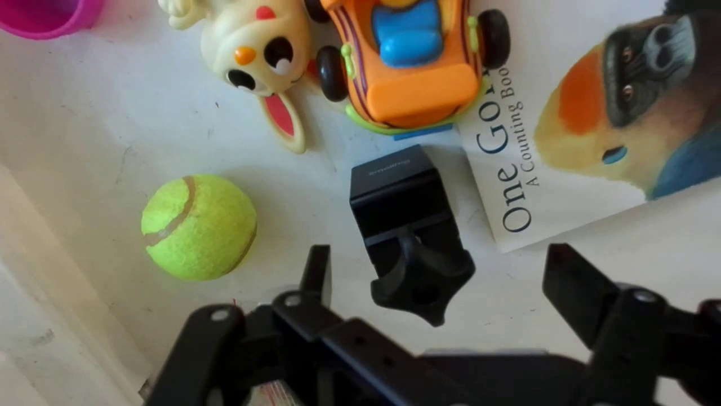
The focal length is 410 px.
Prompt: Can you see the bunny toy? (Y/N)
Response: Y

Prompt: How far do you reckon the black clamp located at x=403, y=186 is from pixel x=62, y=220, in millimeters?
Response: Straight line: 227mm.

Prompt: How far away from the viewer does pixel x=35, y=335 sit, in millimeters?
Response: The depth is 219mm.

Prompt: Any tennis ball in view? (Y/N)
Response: Y

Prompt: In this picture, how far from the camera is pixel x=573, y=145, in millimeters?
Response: Estimated at 247mm.

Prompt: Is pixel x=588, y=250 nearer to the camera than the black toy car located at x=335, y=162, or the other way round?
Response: I can't see the black toy car here.

